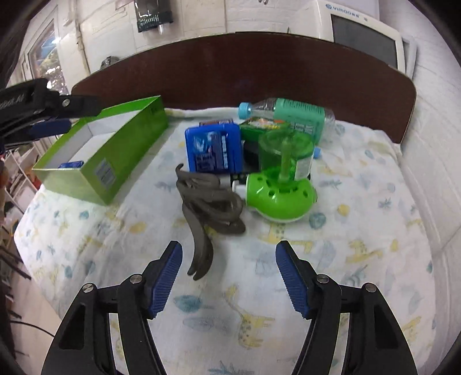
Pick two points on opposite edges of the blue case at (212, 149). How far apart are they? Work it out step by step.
True span ≈ 5.8 cm
Edge pixels: (186, 152), (242, 146)
Apparent span = √((242 - 186)² + (152 - 146)²) = 56 px
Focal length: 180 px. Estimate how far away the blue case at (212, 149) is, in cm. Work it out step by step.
Distance = focal length · true span / apparent span = 180 · 5.8 / 56 = 18.6 cm
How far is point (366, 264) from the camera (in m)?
0.126
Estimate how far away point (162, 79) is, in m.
0.267
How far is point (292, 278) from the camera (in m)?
0.084
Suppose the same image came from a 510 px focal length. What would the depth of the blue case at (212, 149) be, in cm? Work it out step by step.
Distance = focal length · true span / apparent span = 510 · 5.8 / 56 = 52.8 cm
